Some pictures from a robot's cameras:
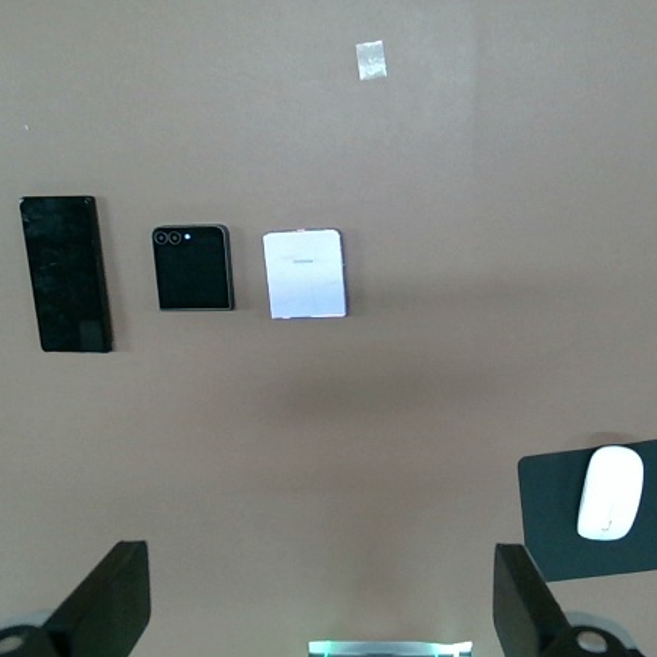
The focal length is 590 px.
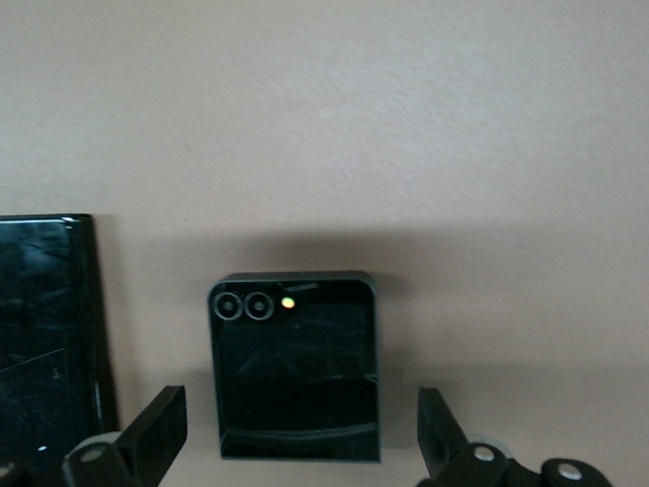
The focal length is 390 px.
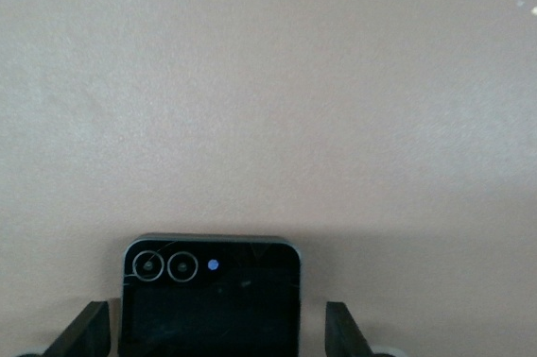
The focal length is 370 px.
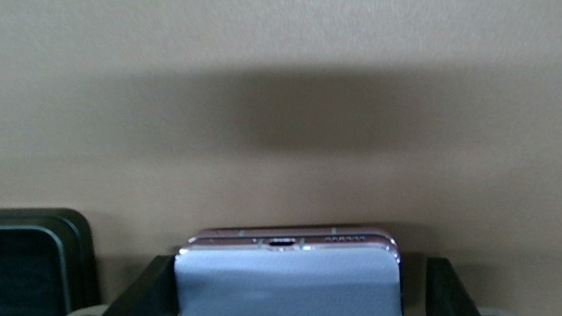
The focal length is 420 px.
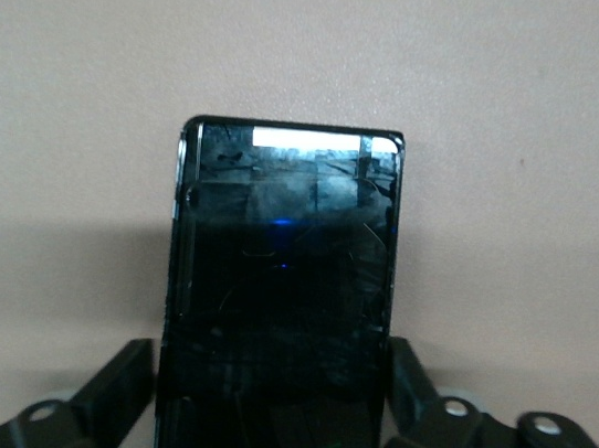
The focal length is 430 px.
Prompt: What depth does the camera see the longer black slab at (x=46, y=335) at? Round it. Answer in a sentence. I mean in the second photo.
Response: In camera coordinates, the longer black slab at (x=46, y=335) has a depth of 18 centimetres.

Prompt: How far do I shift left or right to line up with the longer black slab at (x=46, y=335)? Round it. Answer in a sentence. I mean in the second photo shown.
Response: Seen from the wrist camera, the longer black slab at (x=46, y=335) is offset from the fingertips by 12 centimetres to the left.

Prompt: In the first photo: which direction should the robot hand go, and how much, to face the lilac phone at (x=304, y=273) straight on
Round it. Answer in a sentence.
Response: The sideways and vertical offset from the gripper's axis to the lilac phone at (x=304, y=273) is 4 centimetres to the left and 9 centimetres up.

